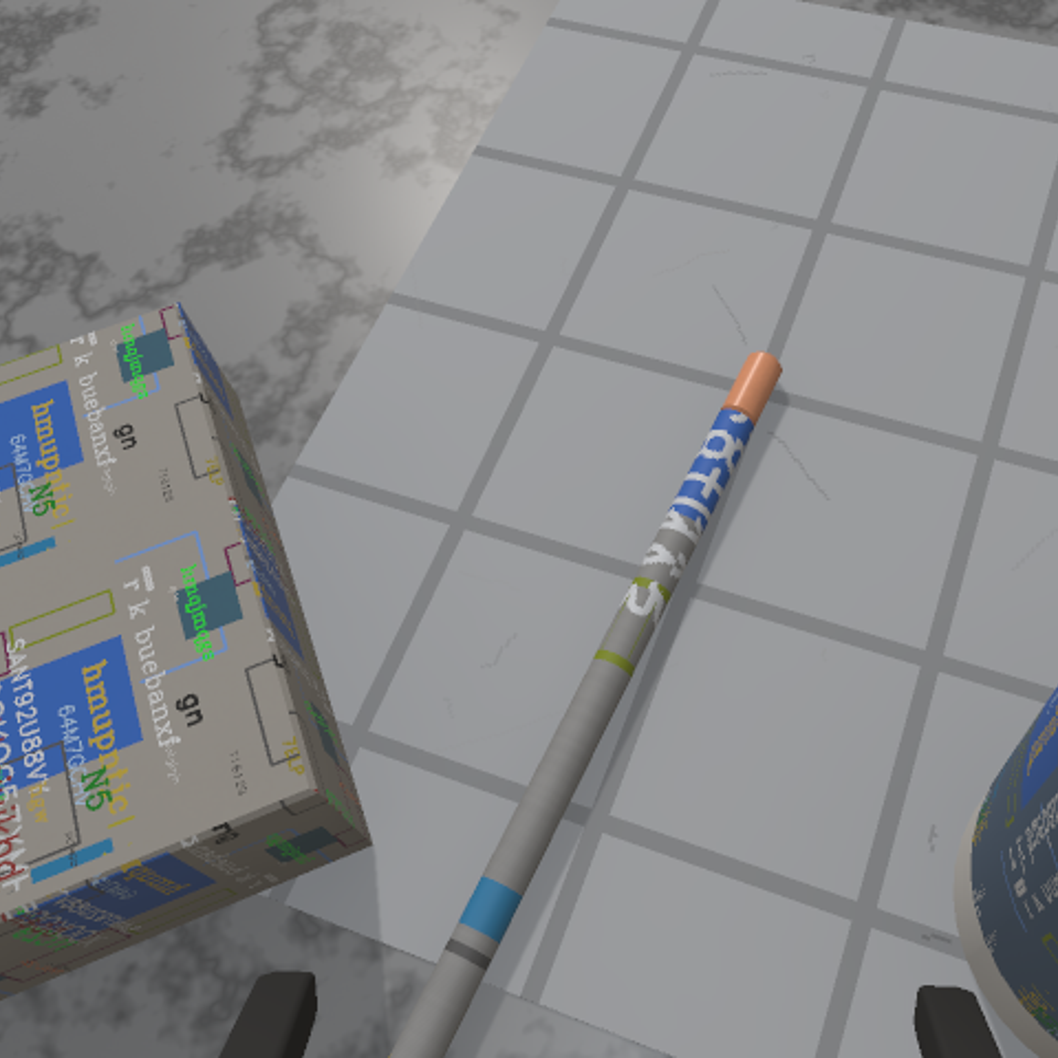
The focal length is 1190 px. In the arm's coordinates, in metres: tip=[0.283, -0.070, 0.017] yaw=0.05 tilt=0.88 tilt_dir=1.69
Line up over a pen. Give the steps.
Pen: pixel (585, 724)
Where the gripper would land if lowered vertically: (639, 1037)
Error right in the picture ≈ -0.009 m
Error up in the picture ≈ 0.044 m
Picture right, in the arm's axes = (cos(yaw), sin(yaw)) = (cos(0.05), sin(0.05)) = (0.999, 0.050)
Picture up, in the arm's axes = (-sin(yaw), cos(yaw)) = (-0.050, 0.999)
Move = error right × picture right + error up × picture up = -0.009 × (0.999, 0.050) + 0.044 × (-0.050, 0.999) = (-0.011, 0.044) m
Target = tip + move = (0.283, -0.070) + (-0.011, 0.044) = (0.272, -0.026) m
Length of the move = √((-0.011)² + 0.044²) = 0.045 m
Already lined up (within 0.02 m)? 0.045 ≥ 0.02, so no
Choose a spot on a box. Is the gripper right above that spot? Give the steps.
Box: pixel (9, 688)
Where the gripper would land if lowered vertically: (639, 1037)
Error right in the picture ≈ -0.090 m
Error up in the picture ≈ 0.043 m
Picture right, in the arm's axes = (cos(yaw), sin(yaw)) = (cos(0.05), sin(0.05)) = (0.999, 0.050)
Picture up, in the arm's axes = (-sin(yaw), cos(yaw)) = (-0.050, 0.999)
Move = error right × picture right + error up × picture up = -0.090 × (0.999, 0.050) + 0.043 × (-0.050, 0.999) = (-0.092, 0.038) m
Target = tip + move = (0.283, -0.070) + (-0.092, 0.038) = (0.191, -0.032) m
Length of the move = √((-0.092)² + 0.038²) = 0.100 m
Lined up (within 0.02 m)? 0.100 ≥ 0.02, so no
